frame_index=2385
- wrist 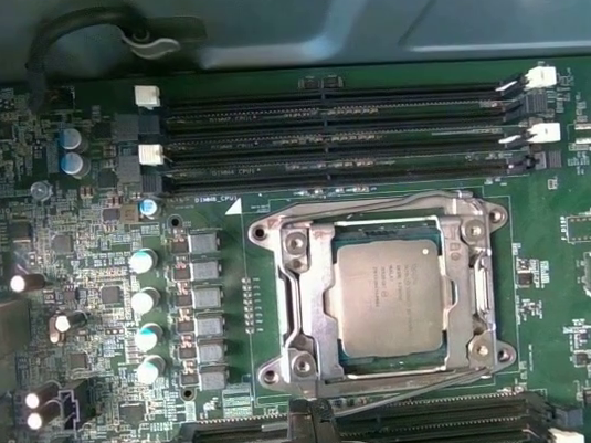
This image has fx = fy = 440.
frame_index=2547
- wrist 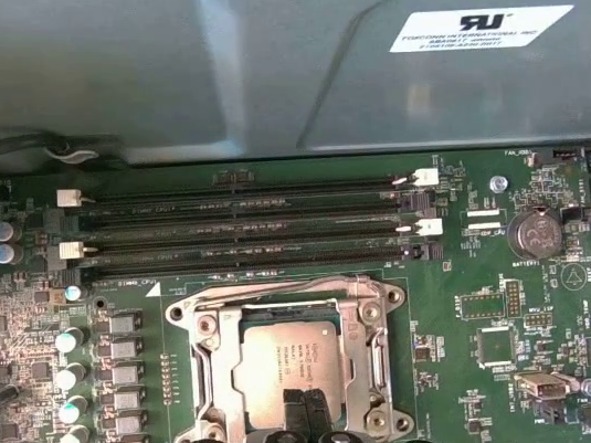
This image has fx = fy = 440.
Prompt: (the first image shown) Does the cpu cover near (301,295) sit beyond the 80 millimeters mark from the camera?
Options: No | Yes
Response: Yes

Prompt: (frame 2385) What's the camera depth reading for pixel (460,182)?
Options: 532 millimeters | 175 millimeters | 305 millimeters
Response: 175 millimeters

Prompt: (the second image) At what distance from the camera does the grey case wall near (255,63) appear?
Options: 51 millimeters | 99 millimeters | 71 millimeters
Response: 99 millimeters

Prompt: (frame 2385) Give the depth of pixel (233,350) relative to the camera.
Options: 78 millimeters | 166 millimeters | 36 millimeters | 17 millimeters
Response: 166 millimeters

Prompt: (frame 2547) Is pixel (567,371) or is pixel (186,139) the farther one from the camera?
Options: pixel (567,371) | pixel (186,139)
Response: pixel (567,371)

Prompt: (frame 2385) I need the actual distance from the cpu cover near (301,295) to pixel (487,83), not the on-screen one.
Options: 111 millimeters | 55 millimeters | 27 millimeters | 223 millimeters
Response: 111 millimeters

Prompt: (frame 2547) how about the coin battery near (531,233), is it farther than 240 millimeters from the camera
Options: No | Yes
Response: No

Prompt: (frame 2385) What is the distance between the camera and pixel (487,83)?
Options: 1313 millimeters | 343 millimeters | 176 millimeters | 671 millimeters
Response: 176 millimeters

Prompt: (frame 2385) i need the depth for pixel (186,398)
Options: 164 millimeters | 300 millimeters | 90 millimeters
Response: 164 millimeters

